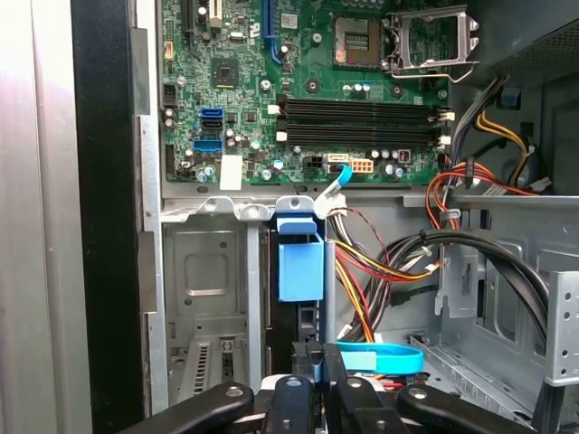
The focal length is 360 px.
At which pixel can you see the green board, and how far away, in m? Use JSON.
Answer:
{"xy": [298, 91], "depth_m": 0.296}

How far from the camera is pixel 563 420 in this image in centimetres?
20.4

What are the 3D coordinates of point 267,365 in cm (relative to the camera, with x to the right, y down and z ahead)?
(-1.0, 6.7, 16.7)

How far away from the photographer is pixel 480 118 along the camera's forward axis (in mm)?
298

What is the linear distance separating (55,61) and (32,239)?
0.143 metres

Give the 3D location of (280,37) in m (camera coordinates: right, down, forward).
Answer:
(-0.008, -0.150, 0.290)

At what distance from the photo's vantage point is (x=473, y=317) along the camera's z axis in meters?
0.294

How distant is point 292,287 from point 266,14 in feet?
0.761

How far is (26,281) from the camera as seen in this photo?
28.7cm

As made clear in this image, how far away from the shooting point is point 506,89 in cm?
33.8

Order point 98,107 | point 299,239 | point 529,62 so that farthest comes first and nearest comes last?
point 529,62, point 299,239, point 98,107

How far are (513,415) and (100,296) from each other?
0.239m

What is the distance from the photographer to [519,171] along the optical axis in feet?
0.981

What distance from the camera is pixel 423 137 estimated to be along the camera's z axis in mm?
311

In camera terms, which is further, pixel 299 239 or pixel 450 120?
pixel 450 120

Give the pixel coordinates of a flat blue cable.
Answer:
[385, 359]

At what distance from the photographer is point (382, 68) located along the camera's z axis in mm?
304

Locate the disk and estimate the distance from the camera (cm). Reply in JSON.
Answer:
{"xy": [304, 298], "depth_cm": 16.2}

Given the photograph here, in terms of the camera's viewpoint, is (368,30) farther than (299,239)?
Yes

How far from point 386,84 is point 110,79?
0.798 ft
